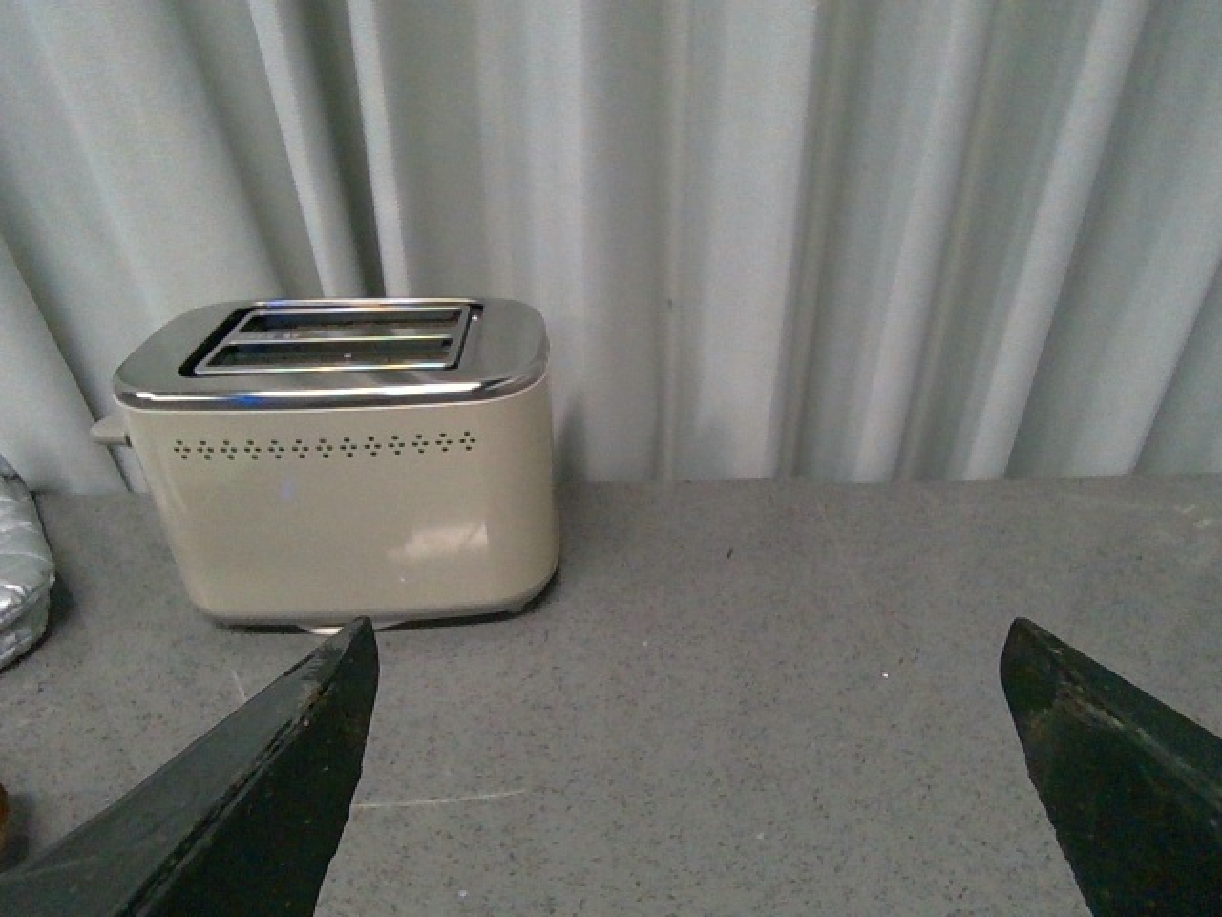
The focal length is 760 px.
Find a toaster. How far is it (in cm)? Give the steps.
Pixel: (346, 453)
Edge pixels: (143, 468), (551, 456)
Size in pixels = √((551 - 143)² + (468 - 456)²) = 408 px
Actual size ≈ 23.8 cm
Depth = focal length · actual size / size in pixels = 760 · 23.8 / 408 = 44.3 cm
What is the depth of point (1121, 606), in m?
0.532
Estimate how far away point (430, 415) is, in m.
0.426
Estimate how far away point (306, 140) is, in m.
0.537
